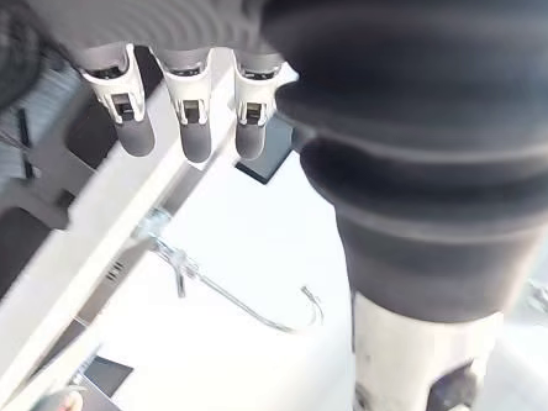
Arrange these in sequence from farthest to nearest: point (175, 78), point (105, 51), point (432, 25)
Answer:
point (175, 78) > point (105, 51) > point (432, 25)

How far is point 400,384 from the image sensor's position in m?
0.074

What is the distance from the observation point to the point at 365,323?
74mm

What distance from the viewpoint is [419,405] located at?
7.6 centimetres

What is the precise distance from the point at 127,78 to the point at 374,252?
105 mm

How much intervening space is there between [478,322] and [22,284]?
0.433 m

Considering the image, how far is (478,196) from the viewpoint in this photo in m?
0.053

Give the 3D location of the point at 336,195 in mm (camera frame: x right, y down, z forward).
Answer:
(11, -2, 66)

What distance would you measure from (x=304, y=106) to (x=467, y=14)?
0.026 meters

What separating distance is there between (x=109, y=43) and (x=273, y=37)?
4.7cm

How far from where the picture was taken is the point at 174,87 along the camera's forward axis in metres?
0.145

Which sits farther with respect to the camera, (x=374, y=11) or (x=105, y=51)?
(x=105, y=51)

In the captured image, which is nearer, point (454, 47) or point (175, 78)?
point (454, 47)

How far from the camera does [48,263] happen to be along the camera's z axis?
0.380 meters

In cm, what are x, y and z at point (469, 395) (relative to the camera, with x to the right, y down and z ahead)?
(3.9, 3.7, 7.6)

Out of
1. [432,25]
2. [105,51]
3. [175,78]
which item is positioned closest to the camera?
[432,25]

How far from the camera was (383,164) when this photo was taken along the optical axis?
5.8cm

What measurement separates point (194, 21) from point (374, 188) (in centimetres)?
4.9

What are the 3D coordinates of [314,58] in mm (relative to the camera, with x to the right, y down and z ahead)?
(7, -24, 59)

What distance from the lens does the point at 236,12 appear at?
2.69 inches

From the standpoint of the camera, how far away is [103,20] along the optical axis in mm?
78

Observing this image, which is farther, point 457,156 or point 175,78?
point 175,78
